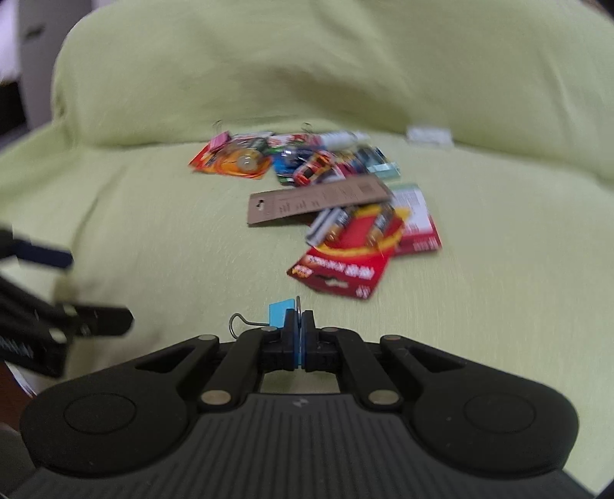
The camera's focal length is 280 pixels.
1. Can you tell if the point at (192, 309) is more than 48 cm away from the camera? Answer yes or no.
No
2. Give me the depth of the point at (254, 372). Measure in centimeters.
7.4
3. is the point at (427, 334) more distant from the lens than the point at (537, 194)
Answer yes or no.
No
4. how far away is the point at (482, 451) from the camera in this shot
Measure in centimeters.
3.3
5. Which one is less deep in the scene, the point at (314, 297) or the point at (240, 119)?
point at (314, 297)
